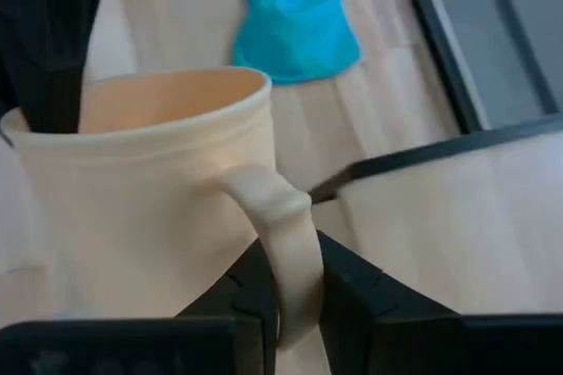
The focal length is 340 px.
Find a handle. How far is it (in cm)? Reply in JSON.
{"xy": [275, 204], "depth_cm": 7.5}
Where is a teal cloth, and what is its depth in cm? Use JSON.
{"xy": [296, 42], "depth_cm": 38.7}
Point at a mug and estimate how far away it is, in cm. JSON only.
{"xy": [162, 191], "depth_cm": 9.0}
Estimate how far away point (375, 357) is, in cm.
6.1
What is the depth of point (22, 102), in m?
0.108
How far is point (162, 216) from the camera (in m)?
0.093
